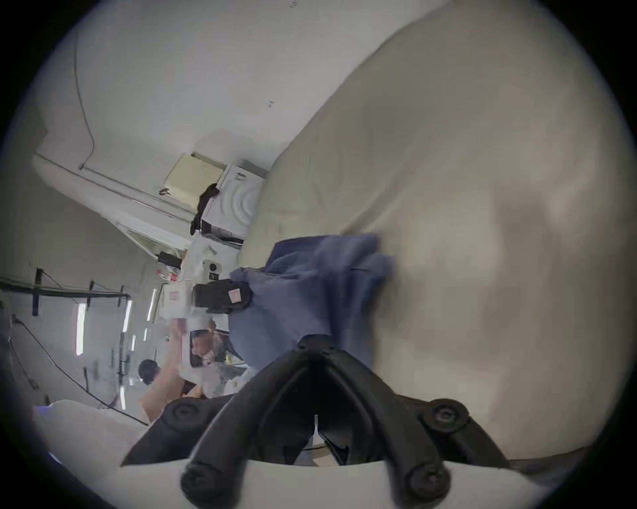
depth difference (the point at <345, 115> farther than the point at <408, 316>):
0.261m
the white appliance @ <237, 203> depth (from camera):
1.286m
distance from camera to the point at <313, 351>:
0.086m
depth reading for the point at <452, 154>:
0.133m
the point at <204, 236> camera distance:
1.133m
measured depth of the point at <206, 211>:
1.141m
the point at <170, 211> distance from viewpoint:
1.678m
